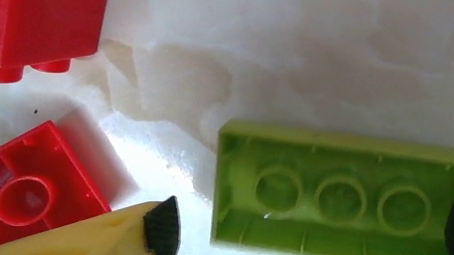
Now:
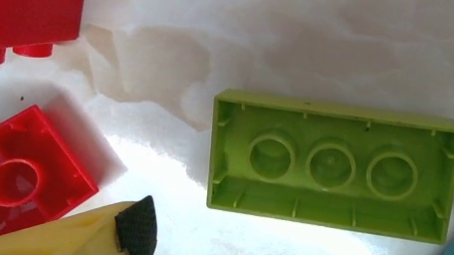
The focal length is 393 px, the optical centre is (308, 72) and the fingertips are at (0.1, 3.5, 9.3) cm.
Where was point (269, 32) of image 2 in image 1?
[295, 56]
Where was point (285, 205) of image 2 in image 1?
[292, 239]
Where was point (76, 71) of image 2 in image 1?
[92, 86]
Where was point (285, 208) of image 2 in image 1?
[292, 242]
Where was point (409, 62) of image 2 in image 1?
[439, 93]
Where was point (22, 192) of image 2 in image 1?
[33, 211]
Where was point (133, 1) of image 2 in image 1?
[156, 17]
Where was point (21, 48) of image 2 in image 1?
[39, 64]
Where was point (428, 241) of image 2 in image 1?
out of view
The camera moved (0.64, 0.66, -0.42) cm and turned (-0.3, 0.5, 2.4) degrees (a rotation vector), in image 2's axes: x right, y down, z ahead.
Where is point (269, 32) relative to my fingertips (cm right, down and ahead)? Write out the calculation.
In image 1: (295, 56)
Lens distortion: small
Without the rotation = (295, 56) rotated by (0.3, -0.5, -2.4) degrees = (291, 55)
Parallax in y = 55 - 32 = 23 px
Pixels from centre = 55 - 72 = -17 px
Depth = (focal length * move down - pixels from centre * move ahead) / parallax = (393 * 0.66 - (-17) * (-0.42)) / 23 = (259.38 - 7.14) / 23 = 252.24 / 23 = 11.0 cm
Right of the camera = (x - centre x) * depth / focal length = (269 - 308) * 11.0 / 393 = -1.1 cm
Down from the camera = (y - centre y) * depth / focal length = (32 - 72) * 11.0 / 393 = -1.1 cm
Offset = (right, down, depth) - fingertips = (-1.1, -1.1, 11.0) - (0.1, 3.5, 9.3) = (-1.2, -4.6, 1.7) cm
Between the fingers? no
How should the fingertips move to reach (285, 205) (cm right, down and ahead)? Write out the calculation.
In image 1: (292, 239)
Lens distortion: small
Without the rotation = (292, 239) rotated by (0.3, -0.5, -2.4) degrees = (296, 237)
Parallax in y = 237 - 205 = 32 px
Pixels from centre = 237 - 72 = 165 px
Depth = (focal length * move down - pixels from centre * move ahead) / parallax = (393 * 0.66 - 165 * (-0.42)) / 32 = (259.38 - (-69.3)) / 32 = 328.68 / 32 = 10.3 cm
Right of the camera = (x - centre x) * depth / focal length = (285 - 308) * 10.3 / 393 = -0.6 cm
Down from the camera = (y - centre y) * depth / focal length = (205 - 72) * 10.3 / 393 = 3.5 cm
Offset = (right, down, depth) - fingertips = (-0.6, 3.5, 10.3) - (0.1, 3.5, 9.3) = (-0.7, 0.0, 1.0) cm
Between the fingers? maybe
